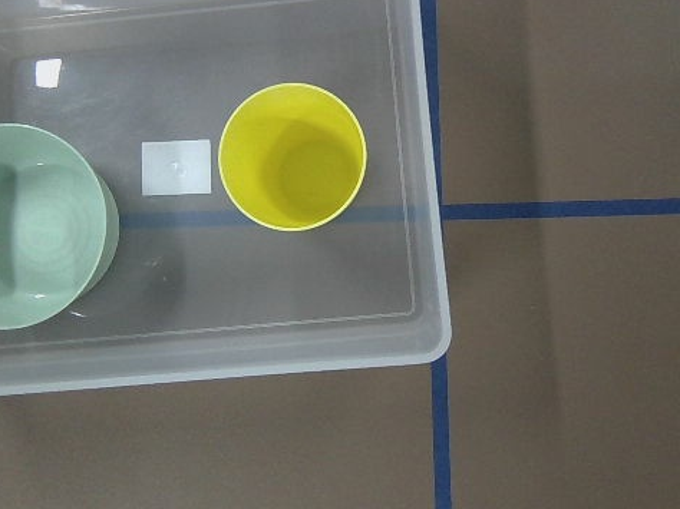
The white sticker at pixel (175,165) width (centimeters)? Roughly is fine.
About 4 cm across.
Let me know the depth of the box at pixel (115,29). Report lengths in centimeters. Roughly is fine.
Roughly 44 cm.
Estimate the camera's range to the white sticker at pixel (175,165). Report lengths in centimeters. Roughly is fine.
The white sticker at pixel (175,165) sits about 43 cm away.
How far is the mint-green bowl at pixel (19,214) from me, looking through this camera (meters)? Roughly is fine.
0.43 m, roughly.
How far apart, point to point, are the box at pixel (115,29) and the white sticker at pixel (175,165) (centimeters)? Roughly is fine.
Looks like 10 cm.
